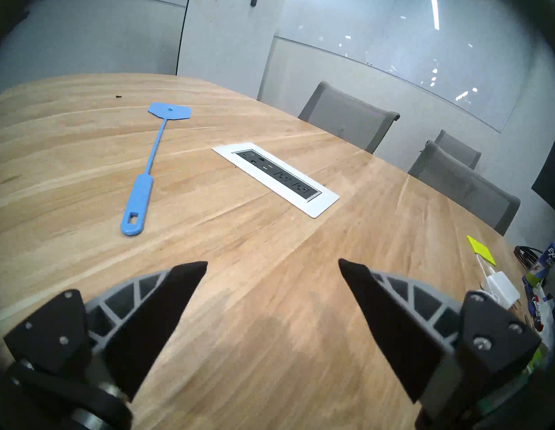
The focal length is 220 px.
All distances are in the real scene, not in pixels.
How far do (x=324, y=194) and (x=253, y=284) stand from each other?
25.3cm

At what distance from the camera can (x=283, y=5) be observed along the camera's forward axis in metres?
2.08

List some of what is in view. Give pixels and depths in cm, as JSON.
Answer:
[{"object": "blue fly swatter", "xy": [139, 196], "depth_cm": 24.7}, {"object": "bug", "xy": [118, 96], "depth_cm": 50.8}]

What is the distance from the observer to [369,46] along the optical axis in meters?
1.97

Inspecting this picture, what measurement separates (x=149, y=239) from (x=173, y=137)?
10.89 inches

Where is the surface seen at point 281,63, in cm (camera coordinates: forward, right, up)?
(258.2, 6.0, 193.8)

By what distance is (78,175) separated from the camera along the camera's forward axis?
0.802ft

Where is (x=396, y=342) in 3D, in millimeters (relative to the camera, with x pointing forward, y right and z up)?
(70, 42, -45)

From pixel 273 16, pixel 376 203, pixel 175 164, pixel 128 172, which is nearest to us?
pixel 128 172

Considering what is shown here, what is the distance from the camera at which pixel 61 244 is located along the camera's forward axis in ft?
0.56

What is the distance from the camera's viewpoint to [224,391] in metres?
0.14

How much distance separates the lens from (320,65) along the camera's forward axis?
232.5cm

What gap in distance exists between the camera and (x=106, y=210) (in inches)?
8.67

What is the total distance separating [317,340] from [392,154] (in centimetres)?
247.1

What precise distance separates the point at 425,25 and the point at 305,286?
269.8 cm

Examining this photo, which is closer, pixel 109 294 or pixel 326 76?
pixel 109 294

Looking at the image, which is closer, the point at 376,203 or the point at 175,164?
the point at 175,164

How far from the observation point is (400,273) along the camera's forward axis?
0.30m
